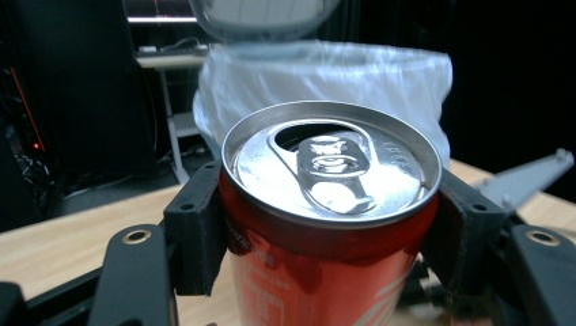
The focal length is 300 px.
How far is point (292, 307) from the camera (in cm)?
7.4
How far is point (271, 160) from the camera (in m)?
0.083
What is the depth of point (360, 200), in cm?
7.0
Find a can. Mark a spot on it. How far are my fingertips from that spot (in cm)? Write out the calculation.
Where the fingertips would meet: at (313, 182), depth ≈ 11.4 cm
Can: at (329, 182), depth ≈ 7.5 cm
Ahead = object depth - fingertip depth = 7.5 - 11.4 = -3.9 cm
Right of the fingertips ≈ 0.1 cm
Down from the fingertips ≈ -0.3 cm
Distance = sqrt(ahead^2 + right^2 + down^2) = sqrt((-3.9)^2 + 0.1^2 + (-0.3)^2) = 3.9 cm
